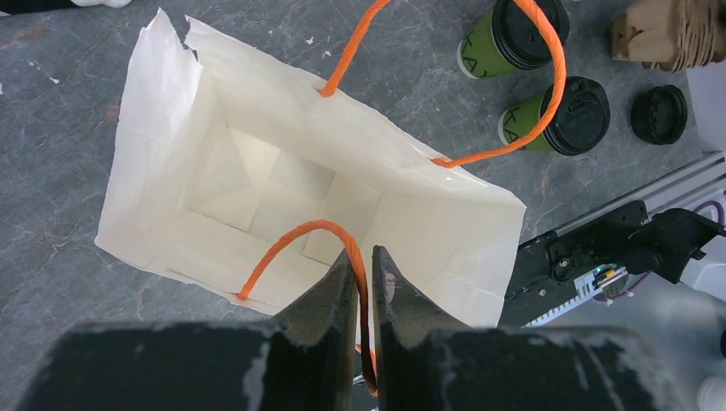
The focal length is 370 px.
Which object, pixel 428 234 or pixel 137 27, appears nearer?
pixel 428 234

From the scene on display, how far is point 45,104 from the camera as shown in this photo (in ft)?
1.225

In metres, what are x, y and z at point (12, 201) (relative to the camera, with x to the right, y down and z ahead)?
(-0.359, -0.005, 0.370)

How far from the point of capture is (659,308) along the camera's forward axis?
0.634m

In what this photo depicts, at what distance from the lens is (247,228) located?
0.436 metres

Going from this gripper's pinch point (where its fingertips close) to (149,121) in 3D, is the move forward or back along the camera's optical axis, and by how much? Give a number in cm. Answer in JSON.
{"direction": "forward", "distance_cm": 2.2}

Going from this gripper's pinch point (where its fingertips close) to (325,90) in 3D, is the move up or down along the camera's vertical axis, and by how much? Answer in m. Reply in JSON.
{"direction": "up", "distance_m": 0.080}

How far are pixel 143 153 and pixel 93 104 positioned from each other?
28.9 centimetres

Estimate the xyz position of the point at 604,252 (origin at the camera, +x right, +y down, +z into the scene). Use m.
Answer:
(0.350, 0.068, 0.548)

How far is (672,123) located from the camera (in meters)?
0.597

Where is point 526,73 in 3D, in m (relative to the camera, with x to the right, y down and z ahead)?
(0.227, -0.193, 0.533)

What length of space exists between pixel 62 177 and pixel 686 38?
70.0 centimetres

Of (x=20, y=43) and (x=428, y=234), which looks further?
(x=20, y=43)

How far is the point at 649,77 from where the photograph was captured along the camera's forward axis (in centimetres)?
60.1

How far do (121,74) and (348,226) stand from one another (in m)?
0.300

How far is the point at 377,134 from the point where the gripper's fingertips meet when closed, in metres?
0.100

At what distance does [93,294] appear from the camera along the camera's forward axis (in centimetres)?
39.4

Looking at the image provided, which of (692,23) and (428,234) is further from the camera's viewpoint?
(692,23)

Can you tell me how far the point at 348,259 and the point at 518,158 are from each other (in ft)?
1.566

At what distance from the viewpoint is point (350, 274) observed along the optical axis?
112mm

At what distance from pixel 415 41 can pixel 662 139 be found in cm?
44.1

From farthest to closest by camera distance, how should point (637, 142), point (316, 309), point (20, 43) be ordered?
point (637, 142)
point (20, 43)
point (316, 309)

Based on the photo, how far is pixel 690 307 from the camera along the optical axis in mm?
655

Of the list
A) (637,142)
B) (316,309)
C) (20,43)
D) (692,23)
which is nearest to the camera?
(316,309)

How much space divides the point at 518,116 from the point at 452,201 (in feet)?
0.839

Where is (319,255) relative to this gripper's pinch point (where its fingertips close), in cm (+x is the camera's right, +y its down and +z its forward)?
(-5.9, 4.2, 31.3)

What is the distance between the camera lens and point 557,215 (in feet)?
1.848
